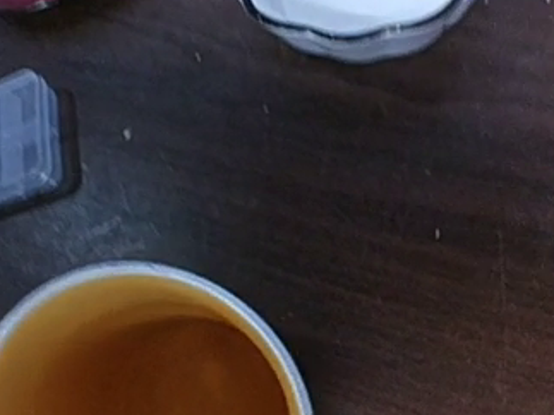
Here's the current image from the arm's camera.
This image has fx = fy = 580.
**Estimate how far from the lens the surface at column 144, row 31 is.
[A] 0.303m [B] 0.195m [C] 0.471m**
A

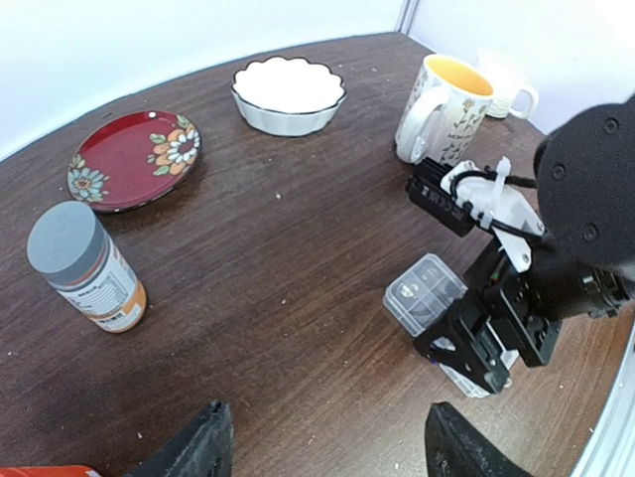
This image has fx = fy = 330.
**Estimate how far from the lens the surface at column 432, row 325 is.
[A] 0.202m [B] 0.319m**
A

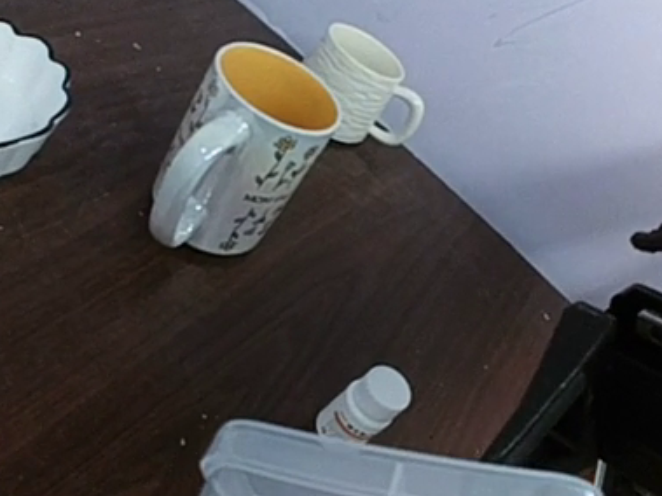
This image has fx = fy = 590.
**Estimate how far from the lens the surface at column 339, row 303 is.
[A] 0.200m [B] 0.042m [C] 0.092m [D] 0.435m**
D

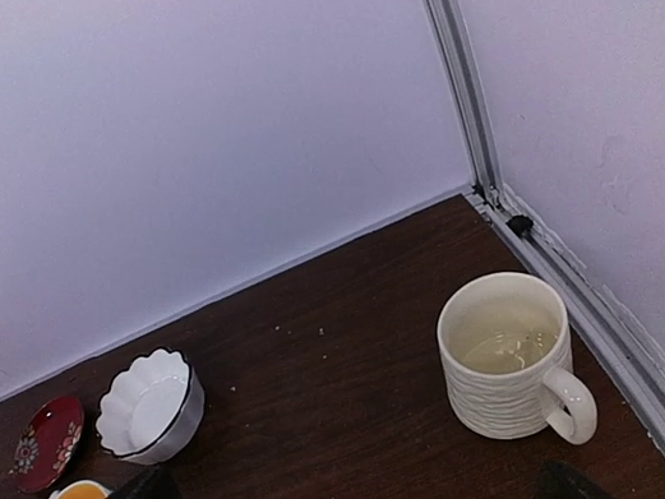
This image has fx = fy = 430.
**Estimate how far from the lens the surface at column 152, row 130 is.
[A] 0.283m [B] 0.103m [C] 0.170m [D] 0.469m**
D

